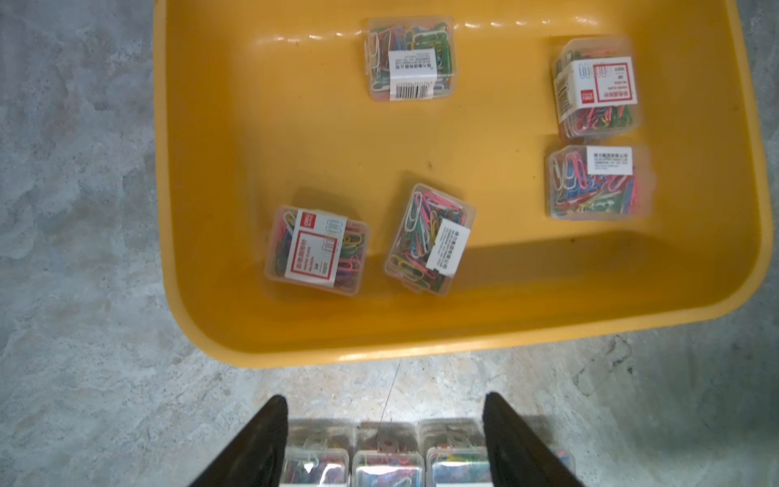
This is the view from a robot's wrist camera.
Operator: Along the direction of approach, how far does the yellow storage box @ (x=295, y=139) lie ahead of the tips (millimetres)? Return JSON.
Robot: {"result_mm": 179}
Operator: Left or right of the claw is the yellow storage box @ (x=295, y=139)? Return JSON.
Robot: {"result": "left"}
